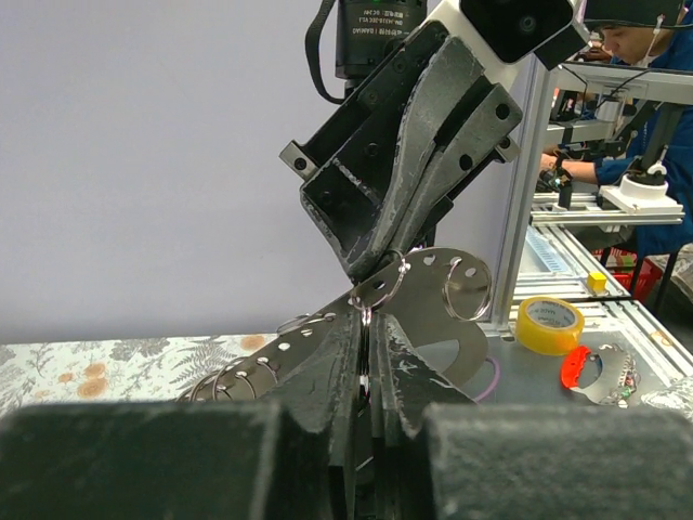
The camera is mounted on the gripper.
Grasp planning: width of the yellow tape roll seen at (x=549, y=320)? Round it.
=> 10 centimeters
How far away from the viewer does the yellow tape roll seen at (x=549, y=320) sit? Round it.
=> 78 centimeters
